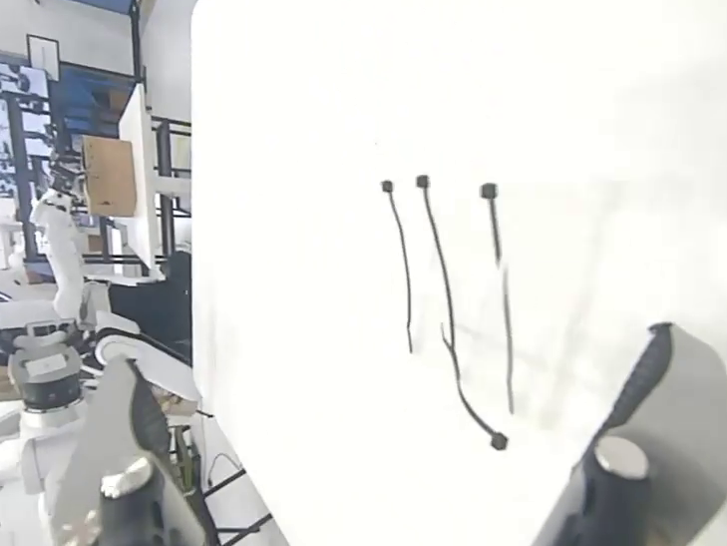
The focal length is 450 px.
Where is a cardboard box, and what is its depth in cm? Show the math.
Pixel: (107, 159)
Endpoints: (109, 138), (109, 215)
Size in the image = 215 - 138 = 77 px
Actual size ≈ 28.0 cm
Depth = focal length · actual size / size in the image = 450 · 28.0 / 77 = 163.6 cm
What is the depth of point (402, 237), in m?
0.263
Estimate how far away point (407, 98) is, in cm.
24.8
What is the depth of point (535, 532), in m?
0.194
